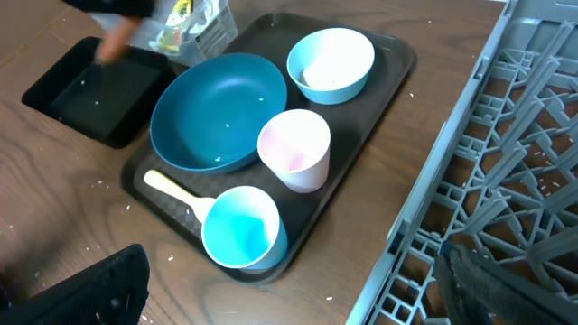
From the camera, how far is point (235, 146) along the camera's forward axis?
0.418 m

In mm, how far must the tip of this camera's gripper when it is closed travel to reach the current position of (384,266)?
147

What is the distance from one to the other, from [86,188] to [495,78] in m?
0.607

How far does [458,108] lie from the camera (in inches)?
10.46

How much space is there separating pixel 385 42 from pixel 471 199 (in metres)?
0.272

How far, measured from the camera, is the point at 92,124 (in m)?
0.526

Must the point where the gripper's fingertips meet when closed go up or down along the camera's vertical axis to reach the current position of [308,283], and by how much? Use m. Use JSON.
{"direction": "down", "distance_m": 0.097}

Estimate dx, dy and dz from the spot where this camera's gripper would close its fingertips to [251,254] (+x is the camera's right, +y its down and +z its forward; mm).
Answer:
(-40, 72, 241)

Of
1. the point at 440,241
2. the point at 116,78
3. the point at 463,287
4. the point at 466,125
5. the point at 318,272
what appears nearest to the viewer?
the point at 463,287

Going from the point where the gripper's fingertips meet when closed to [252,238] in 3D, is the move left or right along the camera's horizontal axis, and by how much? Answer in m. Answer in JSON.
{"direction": "left", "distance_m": 0.039}

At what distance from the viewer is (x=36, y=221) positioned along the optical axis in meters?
0.444

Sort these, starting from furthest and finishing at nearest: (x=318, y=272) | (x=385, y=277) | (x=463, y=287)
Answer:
(x=318, y=272) → (x=385, y=277) → (x=463, y=287)

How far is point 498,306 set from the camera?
6.8 cm

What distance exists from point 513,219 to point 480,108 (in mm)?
140

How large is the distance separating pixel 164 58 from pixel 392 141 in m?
0.398

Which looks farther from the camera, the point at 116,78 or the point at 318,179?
the point at 116,78

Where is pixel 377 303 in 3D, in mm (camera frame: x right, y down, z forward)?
(85, 134, 274)

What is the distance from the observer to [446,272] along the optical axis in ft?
0.294

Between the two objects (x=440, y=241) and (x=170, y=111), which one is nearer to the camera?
(x=440, y=241)

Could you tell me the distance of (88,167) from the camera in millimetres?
474

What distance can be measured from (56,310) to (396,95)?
419 mm

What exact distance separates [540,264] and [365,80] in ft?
0.899

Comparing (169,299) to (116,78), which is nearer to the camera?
(169,299)

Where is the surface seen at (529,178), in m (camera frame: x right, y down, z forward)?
(0.248, 0.018, 0.295)

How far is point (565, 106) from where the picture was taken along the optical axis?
0.336 m

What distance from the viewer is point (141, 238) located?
38.8 cm

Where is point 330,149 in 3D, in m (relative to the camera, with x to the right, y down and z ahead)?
(0.059, -0.015, 0.387)
